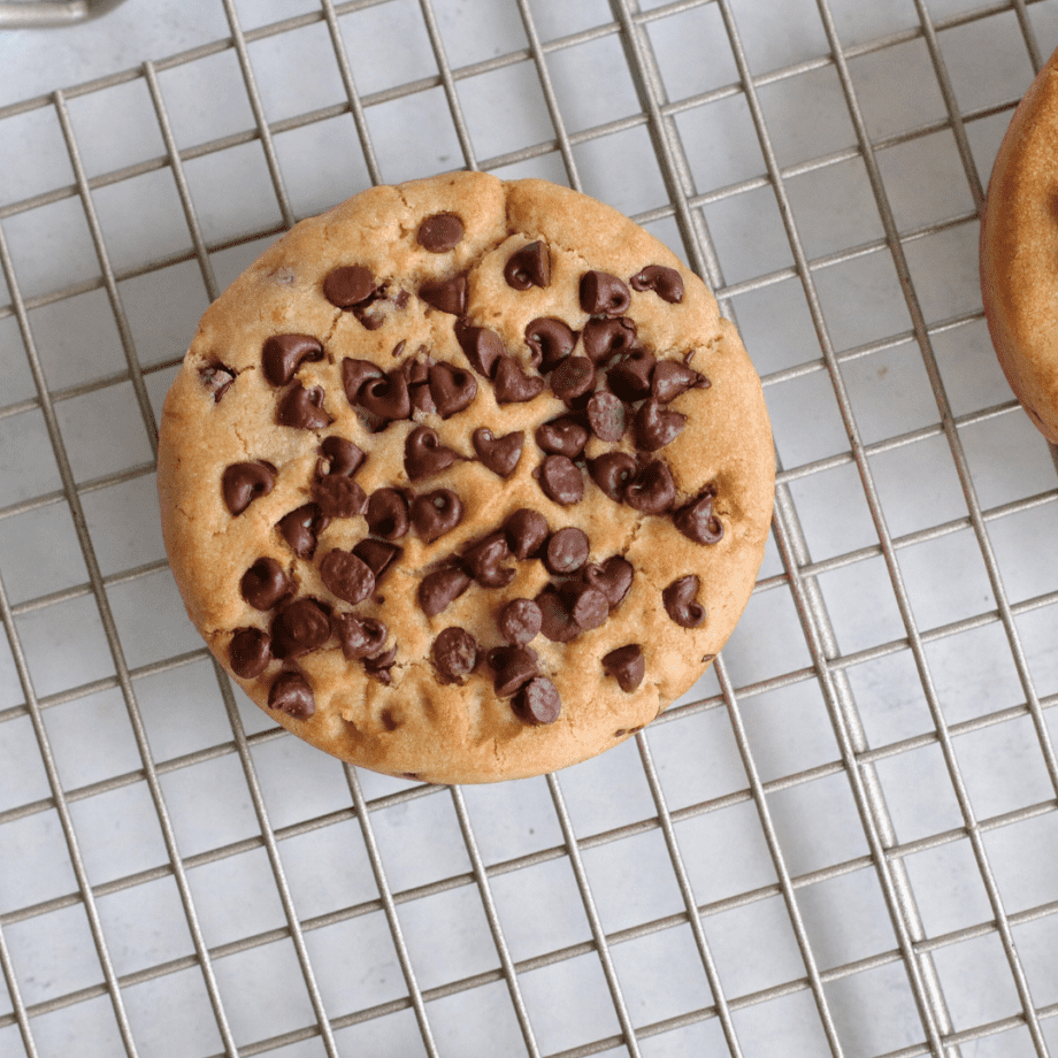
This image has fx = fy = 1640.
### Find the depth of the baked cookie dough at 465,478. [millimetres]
242 millimetres

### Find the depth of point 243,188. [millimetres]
278 millimetres

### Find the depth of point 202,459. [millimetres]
244 millimetres

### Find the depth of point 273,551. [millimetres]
244 millimetres

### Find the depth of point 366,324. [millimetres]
243 millimetres

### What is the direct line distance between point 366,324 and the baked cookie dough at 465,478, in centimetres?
2.7 centimetres

